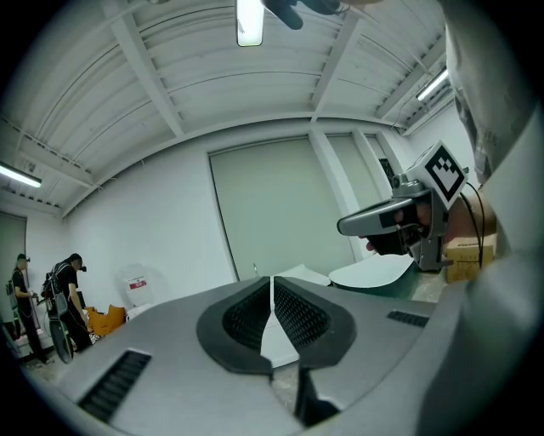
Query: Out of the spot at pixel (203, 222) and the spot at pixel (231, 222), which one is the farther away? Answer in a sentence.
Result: Checking the spot at pixel (203, 222) against the spot at pixel (231, 222), the farther from the camera turns out to be the spot at pixel (231, 222).
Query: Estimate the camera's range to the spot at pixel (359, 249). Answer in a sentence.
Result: The estimated depth of the spot at pixel (359, 249) from the camera is 1.52 metres.
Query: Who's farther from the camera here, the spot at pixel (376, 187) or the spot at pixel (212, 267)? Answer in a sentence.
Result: When the spot at pixel (376, 187) and the spot at pixel (212, 267) are compared by camera distance, the farther is the spot at pixel (376, 187).
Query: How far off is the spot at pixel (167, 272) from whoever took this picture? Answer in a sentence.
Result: The camera sees the spot at pixel (167, 272) at a depth of 1.16 metres.
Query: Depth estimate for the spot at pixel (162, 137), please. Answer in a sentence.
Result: The range from the camera to the spot at pixel (162, 137) is 1.23 metres.
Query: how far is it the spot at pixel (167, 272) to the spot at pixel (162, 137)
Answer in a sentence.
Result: In the real scene, the spot at pixel (167, 272) and the spot at pixel (162, 137) are separated by 1.70 metres, point to point.
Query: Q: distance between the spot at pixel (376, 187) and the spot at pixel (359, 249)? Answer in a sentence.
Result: Going straight from the spot at pixel (376, 187) to the spot at pixel (359, 249) covers 1.27 metres.
